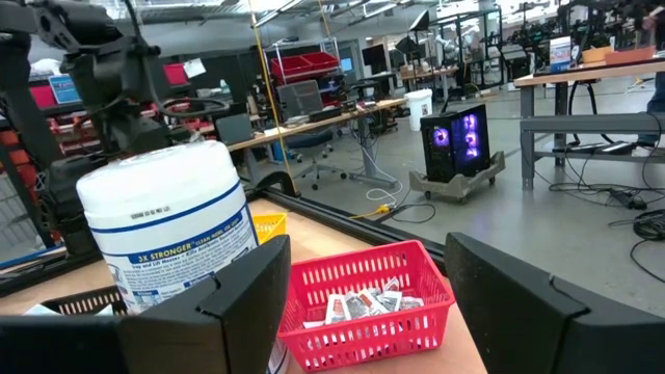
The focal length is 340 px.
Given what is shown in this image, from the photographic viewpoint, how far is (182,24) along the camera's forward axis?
4155 millimetres

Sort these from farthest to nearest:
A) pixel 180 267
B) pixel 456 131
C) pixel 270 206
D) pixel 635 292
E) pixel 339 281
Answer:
pixel 456 131 → pixel 635 292 → pixel 270 206 → pixel 339 281 → pixel 180 267

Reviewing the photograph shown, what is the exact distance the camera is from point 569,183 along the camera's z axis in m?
2.219

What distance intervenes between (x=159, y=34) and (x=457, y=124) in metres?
3.722

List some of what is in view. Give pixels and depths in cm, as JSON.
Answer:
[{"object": "red tray", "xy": [363, 301], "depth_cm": 33.4}, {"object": "white tub", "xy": [173, 223], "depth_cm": 17.6}]

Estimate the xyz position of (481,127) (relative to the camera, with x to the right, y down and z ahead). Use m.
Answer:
(1.076, -0.445, 2.419)

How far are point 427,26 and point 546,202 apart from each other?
336.4 centimetres

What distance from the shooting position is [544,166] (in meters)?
2.582

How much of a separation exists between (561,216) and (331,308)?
6.538 ft

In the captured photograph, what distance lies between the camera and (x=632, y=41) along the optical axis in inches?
62.46

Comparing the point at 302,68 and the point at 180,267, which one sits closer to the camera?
the point at 180,267

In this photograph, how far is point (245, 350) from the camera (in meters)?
0.069

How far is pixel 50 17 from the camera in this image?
41.8 centimetres

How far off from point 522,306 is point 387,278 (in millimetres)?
308

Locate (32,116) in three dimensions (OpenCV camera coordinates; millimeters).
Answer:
(-518, -124, 574)

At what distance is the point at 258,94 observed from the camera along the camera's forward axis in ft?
10.549

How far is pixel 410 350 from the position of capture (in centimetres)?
29.0

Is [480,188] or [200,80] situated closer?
[480,188]
